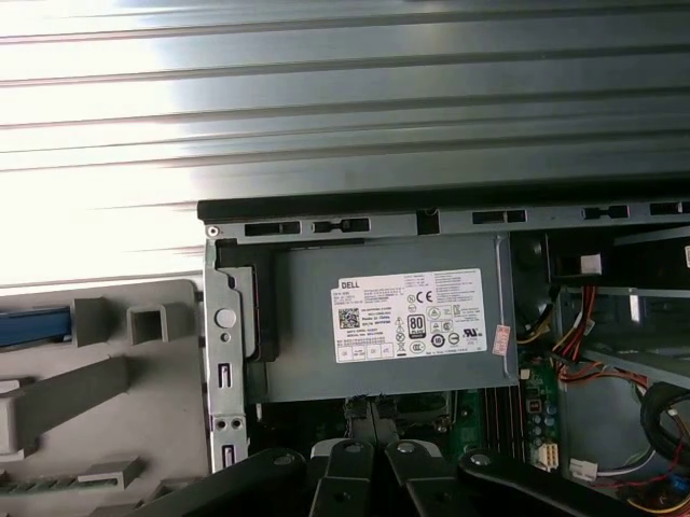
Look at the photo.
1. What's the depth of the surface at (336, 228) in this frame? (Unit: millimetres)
207 millimetres
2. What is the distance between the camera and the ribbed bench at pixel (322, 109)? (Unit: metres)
0.376 metres
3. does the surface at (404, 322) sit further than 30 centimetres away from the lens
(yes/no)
No
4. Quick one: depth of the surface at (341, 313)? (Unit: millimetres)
215 millimetres
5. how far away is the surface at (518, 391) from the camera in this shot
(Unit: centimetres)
35.1 centimetres
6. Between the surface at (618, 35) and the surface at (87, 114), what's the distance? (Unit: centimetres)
48.3 centimetres
